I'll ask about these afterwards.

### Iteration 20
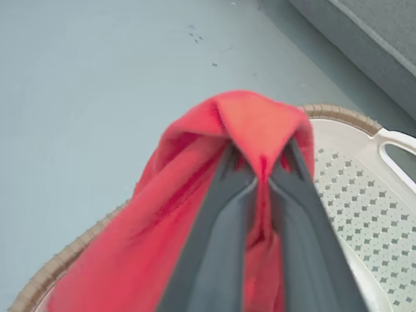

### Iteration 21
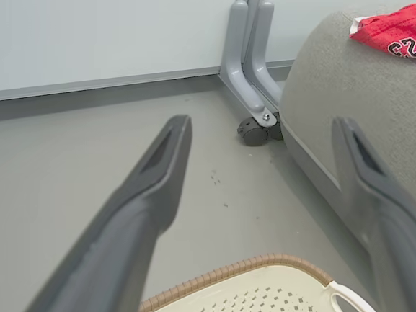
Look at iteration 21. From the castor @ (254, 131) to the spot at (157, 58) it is 243 mm.
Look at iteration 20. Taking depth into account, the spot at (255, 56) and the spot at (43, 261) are 349 mm apart.
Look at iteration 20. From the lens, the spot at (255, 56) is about 488 mm away.
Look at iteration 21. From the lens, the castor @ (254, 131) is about 698 mm away.
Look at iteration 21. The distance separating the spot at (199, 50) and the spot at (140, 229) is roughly 701 mm.
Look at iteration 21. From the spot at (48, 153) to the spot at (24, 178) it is 60 mm.
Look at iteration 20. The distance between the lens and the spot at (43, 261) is 356 mm.
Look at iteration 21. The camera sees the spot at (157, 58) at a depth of 705 mm.
